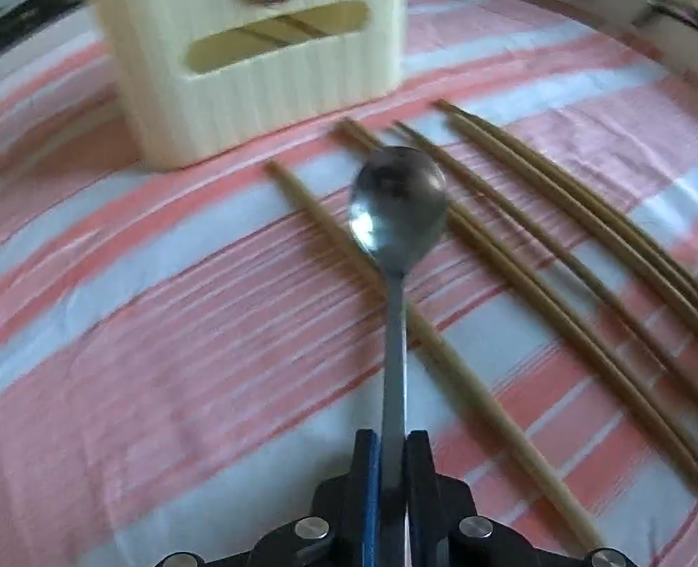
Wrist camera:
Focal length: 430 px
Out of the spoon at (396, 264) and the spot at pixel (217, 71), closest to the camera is the spoon at (396, 264).
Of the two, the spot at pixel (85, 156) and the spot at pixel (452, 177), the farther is the spot at pixel (85, 156).
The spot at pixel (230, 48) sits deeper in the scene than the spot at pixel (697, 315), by 4.0 cm.
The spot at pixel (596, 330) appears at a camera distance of 14.1 cm.
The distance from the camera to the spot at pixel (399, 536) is 9.6 cm.
